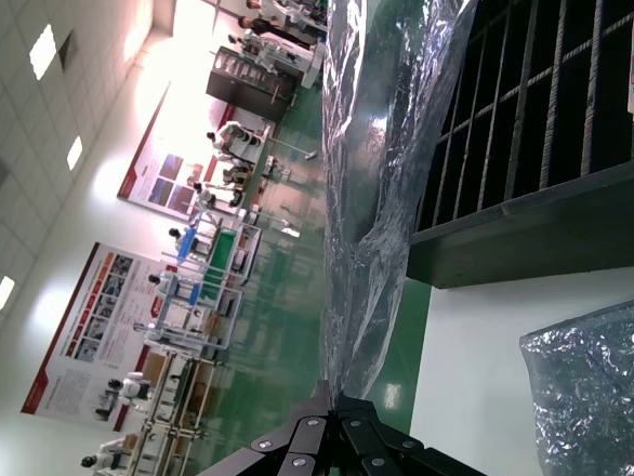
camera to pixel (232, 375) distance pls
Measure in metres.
Close to 5.450 metres.
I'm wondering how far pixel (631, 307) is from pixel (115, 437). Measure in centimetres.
720.2 centimetres
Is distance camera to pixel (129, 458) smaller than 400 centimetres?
no
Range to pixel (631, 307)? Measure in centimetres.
Around 36.7 centimetres.
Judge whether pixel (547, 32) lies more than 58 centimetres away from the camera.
no
